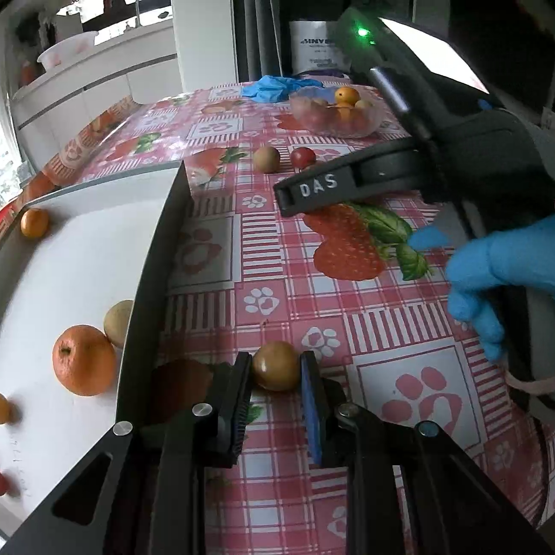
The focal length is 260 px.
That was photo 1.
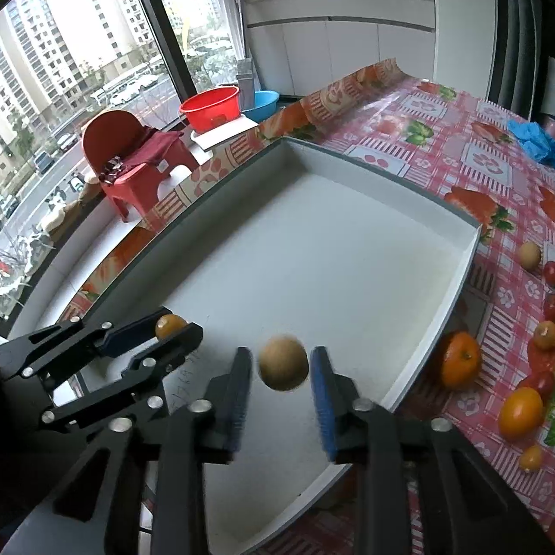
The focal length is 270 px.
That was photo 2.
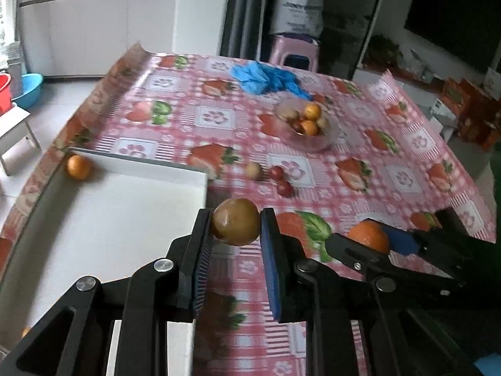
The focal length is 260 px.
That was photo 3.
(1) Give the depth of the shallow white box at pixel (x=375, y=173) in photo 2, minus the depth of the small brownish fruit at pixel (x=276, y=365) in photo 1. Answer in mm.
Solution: 95 mm
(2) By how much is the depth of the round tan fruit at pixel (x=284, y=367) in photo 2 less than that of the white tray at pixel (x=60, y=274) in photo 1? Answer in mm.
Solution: 57 mm
